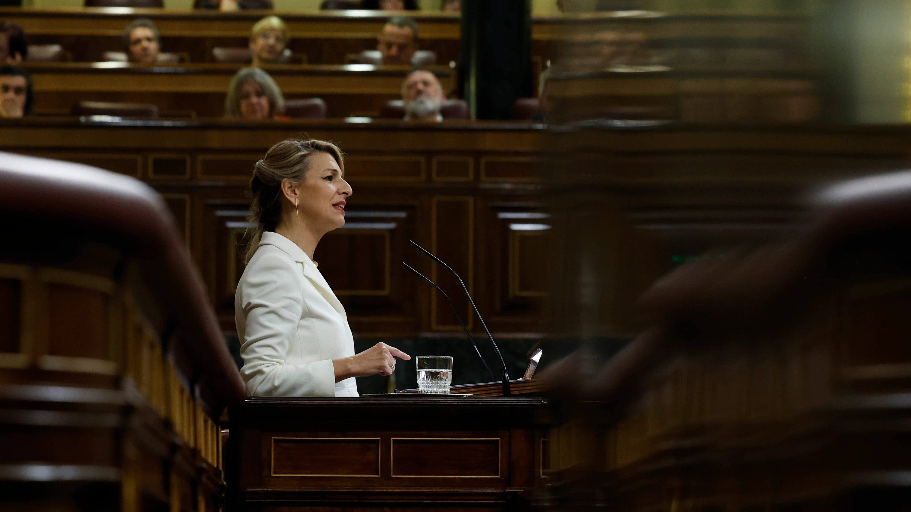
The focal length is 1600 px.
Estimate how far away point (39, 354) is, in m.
2.179
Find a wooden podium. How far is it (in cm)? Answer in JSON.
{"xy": [386, 454], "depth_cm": 355.0}
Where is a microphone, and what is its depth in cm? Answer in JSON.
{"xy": [476, 311], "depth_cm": 416.9}
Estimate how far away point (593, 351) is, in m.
2.145
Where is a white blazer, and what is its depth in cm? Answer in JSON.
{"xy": [291, 324], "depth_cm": 389.2}
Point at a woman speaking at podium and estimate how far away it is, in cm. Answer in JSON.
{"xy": [294, 282], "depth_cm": 394.6}
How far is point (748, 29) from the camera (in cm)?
195.4
